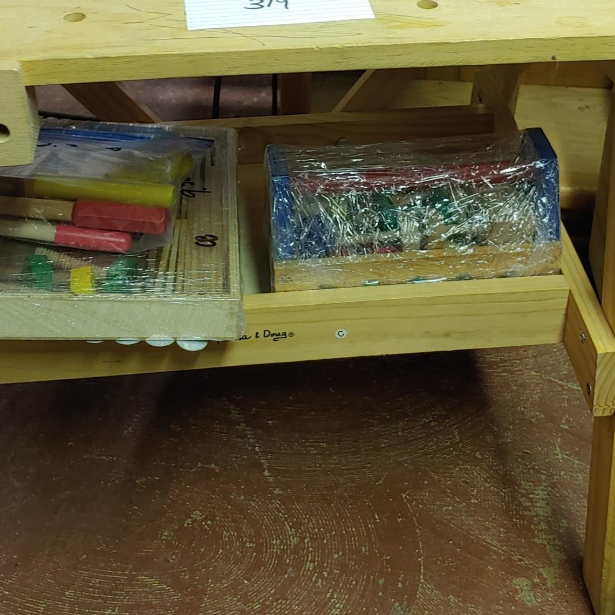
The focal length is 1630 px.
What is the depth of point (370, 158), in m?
1.33
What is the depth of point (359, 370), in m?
1.54
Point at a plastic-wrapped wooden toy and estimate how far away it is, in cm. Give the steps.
Pixel: (414, 211)
Edges: (271, 220), (558, 203)
Span in pixels = sqrt((558 - 271)^2 + (220 - 203)^2) = 288 px
Physical span: about 22.6 cm
Depth = focal length * physical span / span in pixels = 1630 * 22.6 / 288 = 127.9 cm
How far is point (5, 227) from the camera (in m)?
1.23
